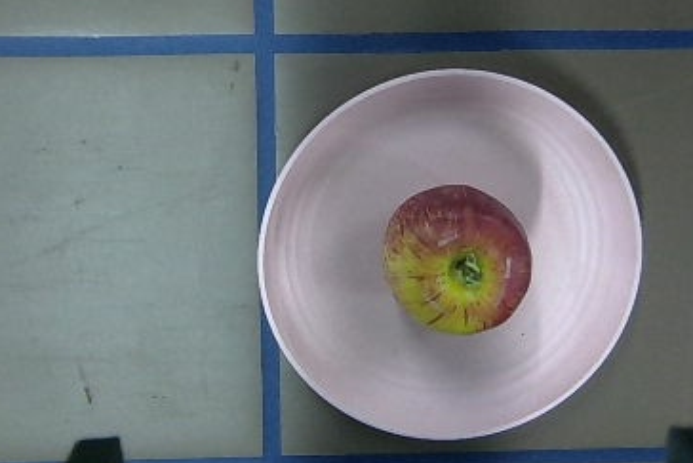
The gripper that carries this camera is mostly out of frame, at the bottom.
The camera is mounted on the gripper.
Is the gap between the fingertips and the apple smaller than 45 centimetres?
yes

